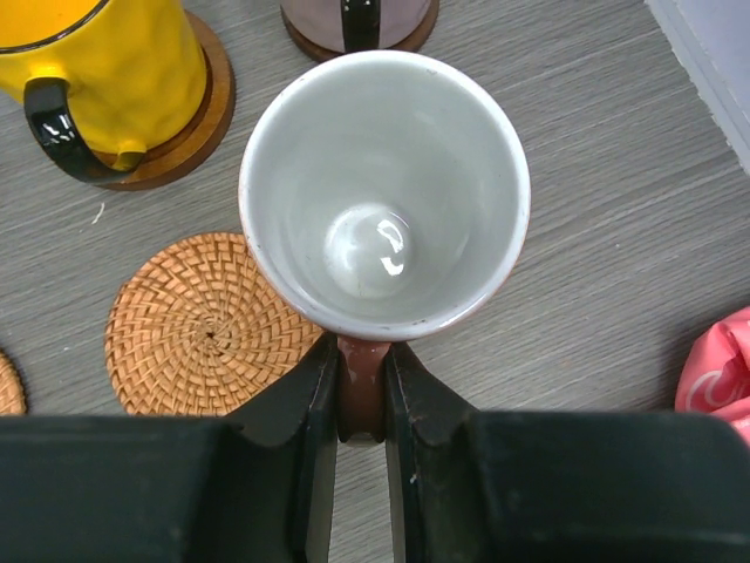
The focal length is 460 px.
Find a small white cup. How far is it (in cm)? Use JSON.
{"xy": [386, 194], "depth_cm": 15.0}
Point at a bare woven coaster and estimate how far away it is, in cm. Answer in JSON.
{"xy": [205, 330], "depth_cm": 22.4}
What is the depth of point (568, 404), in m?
0.221
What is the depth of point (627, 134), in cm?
24.7
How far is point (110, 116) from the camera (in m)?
0.197
